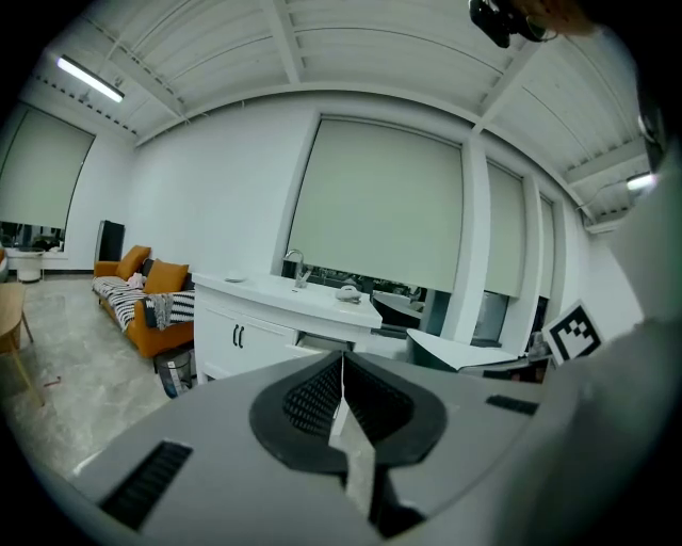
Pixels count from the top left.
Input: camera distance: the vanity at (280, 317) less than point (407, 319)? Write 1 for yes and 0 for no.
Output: 1
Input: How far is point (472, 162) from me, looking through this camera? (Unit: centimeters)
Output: 115 cm or so.
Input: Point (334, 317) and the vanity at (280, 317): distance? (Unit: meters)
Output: It's about 0.26 m.
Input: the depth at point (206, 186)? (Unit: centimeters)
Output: About 125 cm.
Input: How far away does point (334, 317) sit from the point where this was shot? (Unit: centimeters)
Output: I'd estimate 68 cm.
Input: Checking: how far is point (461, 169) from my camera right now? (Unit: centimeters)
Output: 131 cm, roughly.
